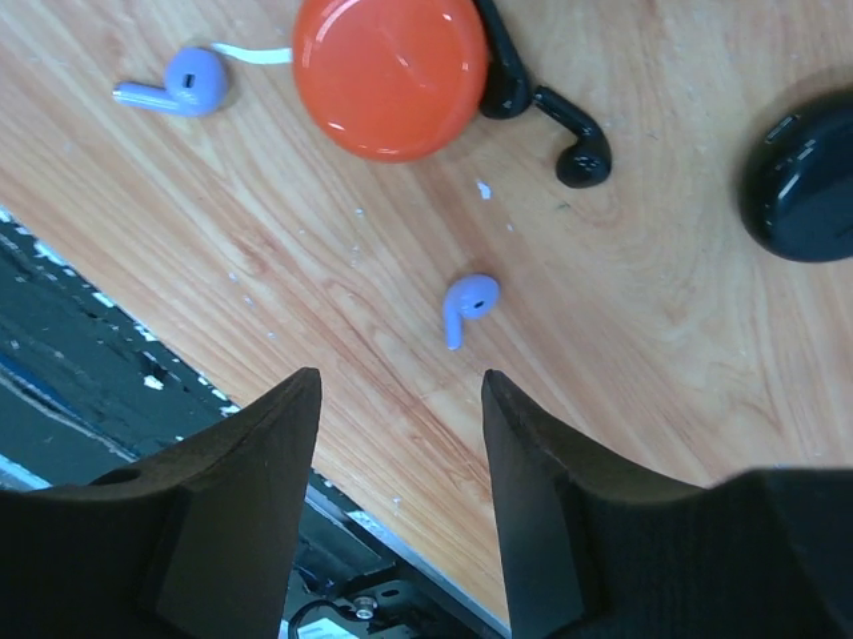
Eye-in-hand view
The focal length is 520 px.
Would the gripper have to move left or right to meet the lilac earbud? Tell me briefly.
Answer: I'm going with right.
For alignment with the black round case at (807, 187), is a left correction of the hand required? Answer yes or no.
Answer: No.
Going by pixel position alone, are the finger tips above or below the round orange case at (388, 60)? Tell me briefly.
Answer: The finger tips appear below the round orange case at (388, 60) in the shot.
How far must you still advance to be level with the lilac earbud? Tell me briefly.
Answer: 3.7 cm from the fingertips.
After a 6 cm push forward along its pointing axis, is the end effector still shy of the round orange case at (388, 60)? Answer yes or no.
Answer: No.
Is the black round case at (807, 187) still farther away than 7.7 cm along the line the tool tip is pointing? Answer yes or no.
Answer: No.
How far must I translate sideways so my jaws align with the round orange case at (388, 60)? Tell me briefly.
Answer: Approximately 0.2 cm to the left.
